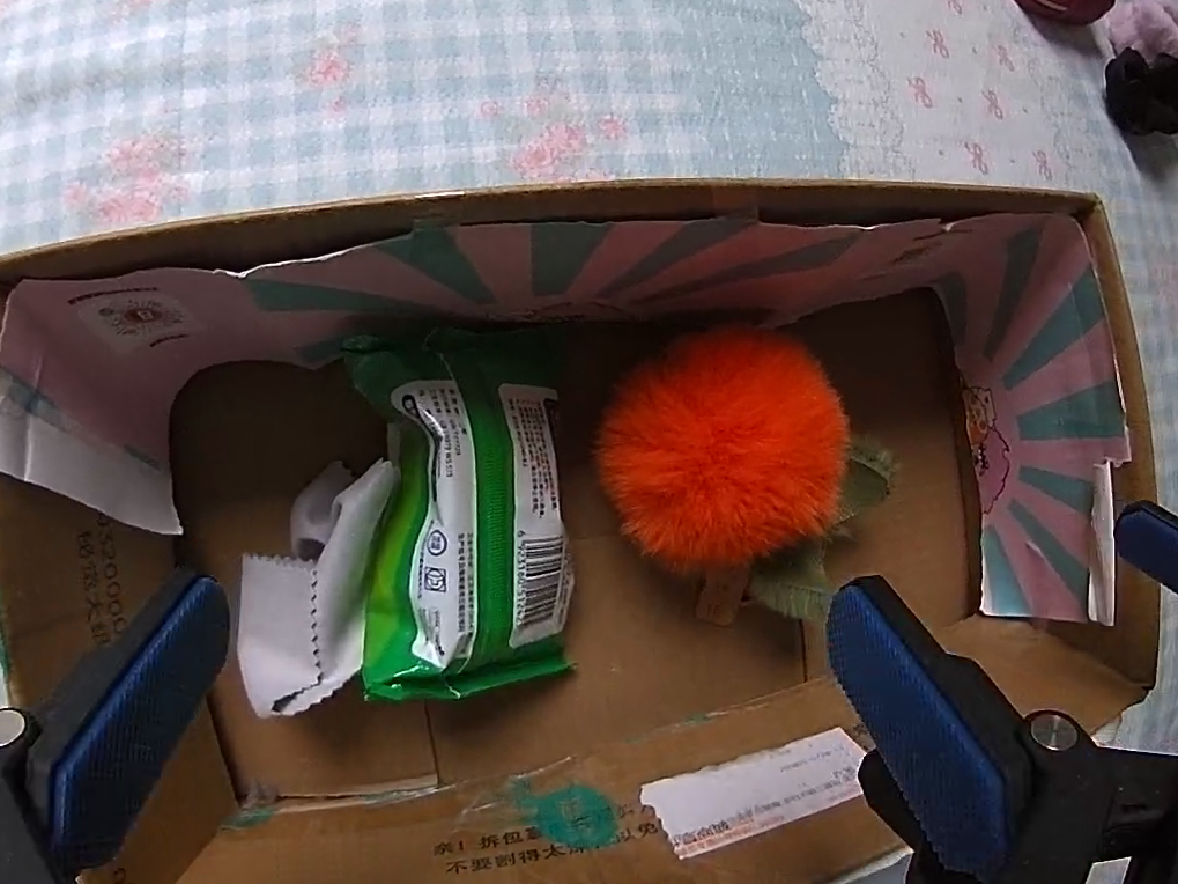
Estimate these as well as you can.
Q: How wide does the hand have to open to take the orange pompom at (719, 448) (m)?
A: Looks like 0.071 m.
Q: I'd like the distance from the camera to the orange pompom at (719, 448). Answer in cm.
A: The depth is 18.4 cm.
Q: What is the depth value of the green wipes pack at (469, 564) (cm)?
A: About 18.5 cm.
